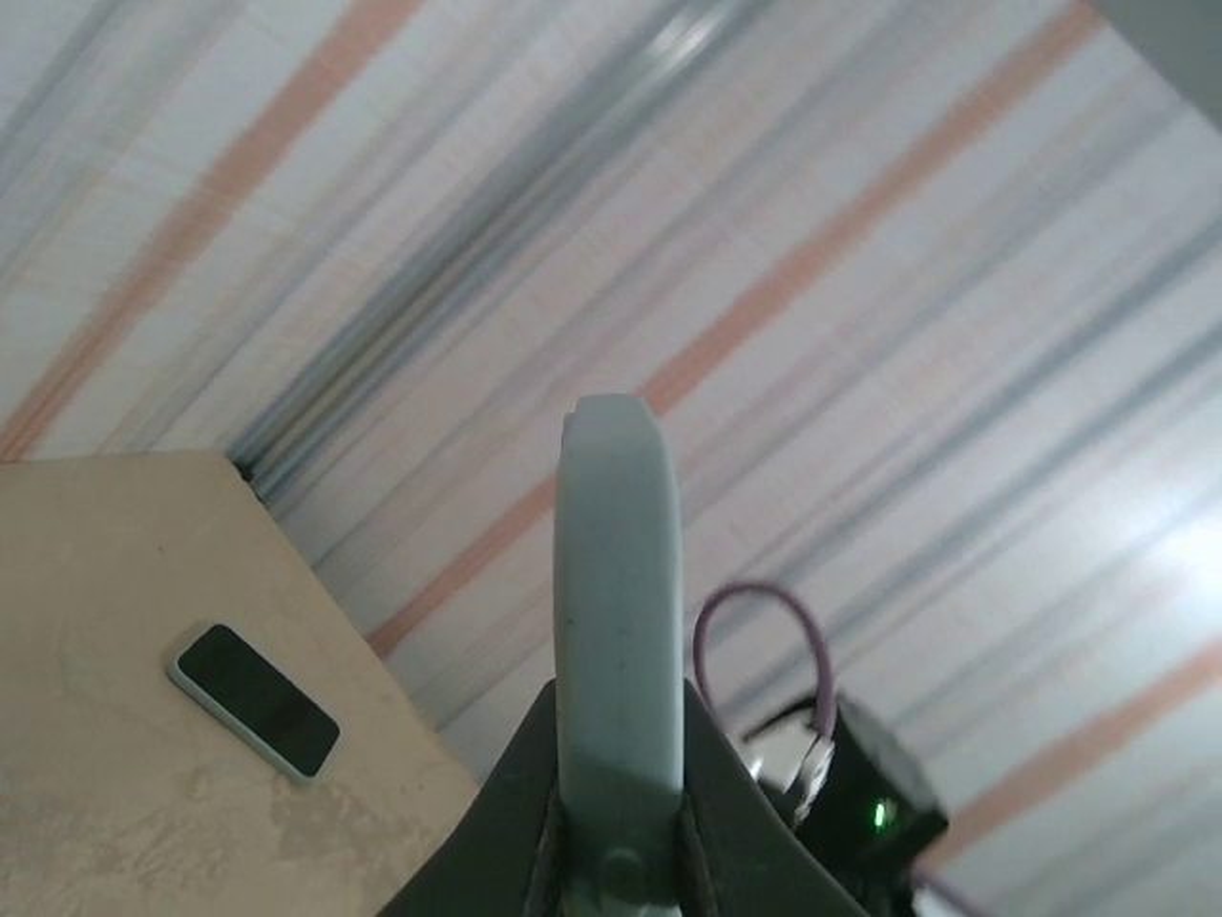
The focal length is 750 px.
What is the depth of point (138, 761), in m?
0.511
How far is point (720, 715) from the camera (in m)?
0.780
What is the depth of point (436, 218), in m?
0.742
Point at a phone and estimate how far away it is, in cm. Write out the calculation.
Location: (222, 673)
Edge pixels: (191, 646), (324, 761)
Apparent size = sqrt((324 - 191)^2 + (761 - 646)^2) = 176 px
Real size: about 14.5 cm
Distance from the camera = focal length * real size / apparent size = 750 * 14.5 / 176 = 61.8 cm
